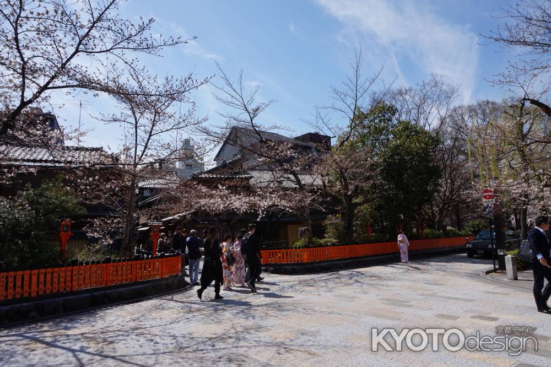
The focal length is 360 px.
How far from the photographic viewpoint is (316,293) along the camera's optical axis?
984 centimetres

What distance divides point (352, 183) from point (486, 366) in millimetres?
14567

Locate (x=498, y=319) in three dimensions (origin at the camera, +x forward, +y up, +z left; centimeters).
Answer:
(646, -247, -403)

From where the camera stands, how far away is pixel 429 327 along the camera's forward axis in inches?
238

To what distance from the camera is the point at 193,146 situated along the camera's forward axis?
14.8 metres

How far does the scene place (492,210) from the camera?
1282 cm

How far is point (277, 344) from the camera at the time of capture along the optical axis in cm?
538

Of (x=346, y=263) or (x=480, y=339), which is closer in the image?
(x=480, y=339)

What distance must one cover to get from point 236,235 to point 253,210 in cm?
383

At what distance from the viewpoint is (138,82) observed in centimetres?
966

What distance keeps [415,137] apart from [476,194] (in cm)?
798

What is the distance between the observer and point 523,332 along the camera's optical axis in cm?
562

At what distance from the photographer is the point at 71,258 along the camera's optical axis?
10609mm

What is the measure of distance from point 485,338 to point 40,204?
10634mm

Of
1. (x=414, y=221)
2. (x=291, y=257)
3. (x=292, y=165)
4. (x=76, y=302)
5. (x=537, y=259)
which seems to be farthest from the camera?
(x=414, y=221)

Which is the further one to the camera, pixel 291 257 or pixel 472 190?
pixel 472 190

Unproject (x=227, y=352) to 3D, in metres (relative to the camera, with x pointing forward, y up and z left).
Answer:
(5.07, -2.40, 0.69)

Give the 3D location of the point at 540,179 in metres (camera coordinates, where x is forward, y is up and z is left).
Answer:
(17.06, 0.17, -12.68)

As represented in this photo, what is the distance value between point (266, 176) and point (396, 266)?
11495 millimetres

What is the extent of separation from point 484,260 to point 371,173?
7.39 meters

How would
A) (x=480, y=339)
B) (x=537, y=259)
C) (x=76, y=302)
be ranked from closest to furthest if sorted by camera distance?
(x=480, y=339) → (x=537, y=259) → (x=76, y=302)

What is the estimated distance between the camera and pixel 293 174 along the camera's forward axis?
59.7 feet

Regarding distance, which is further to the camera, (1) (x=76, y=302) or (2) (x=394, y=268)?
(2) (x=394, y=268)
